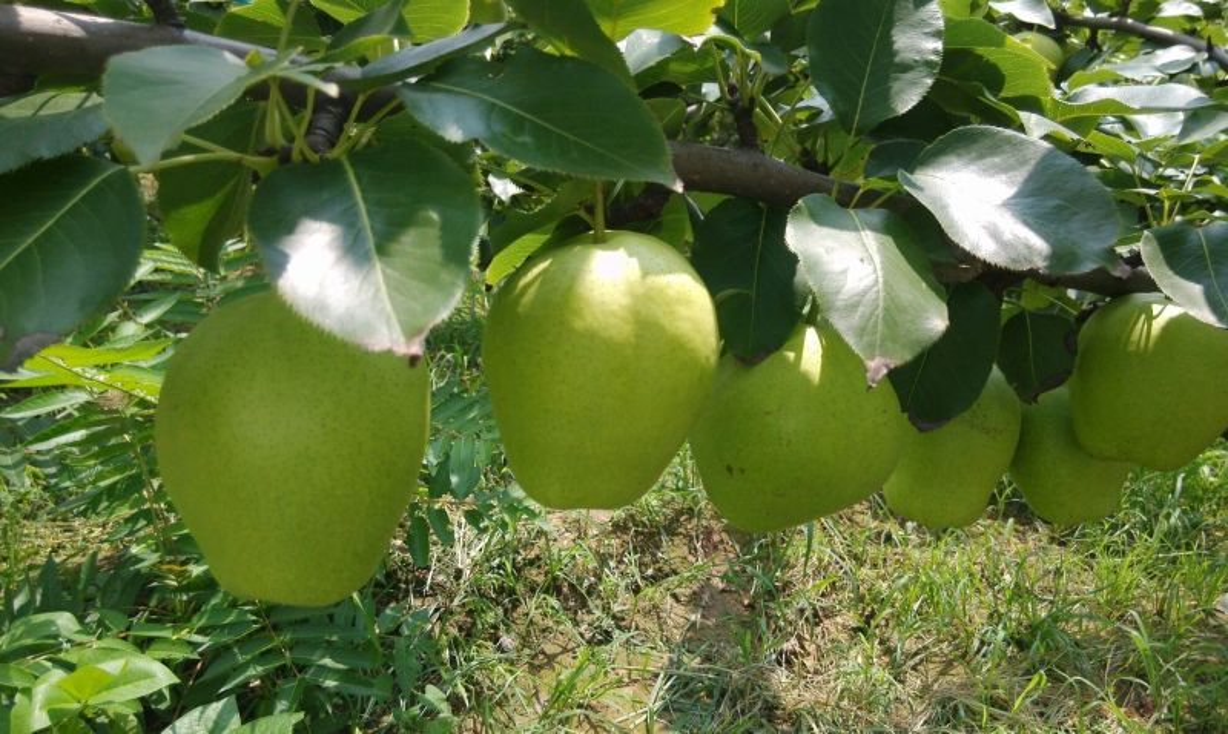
the green leaf at <545, 117> distance from lens = 18 in
farther one between the point at <973, 194> and the ripe pear at <289, 450> = the point at <973, 194>
distance camera to the point at <343, 310> = 16 in
direct distance the point at <315, 301>–the ripe pear at <289, 450> = 3 in
the small pear at <599, 367> camera range = 19 in
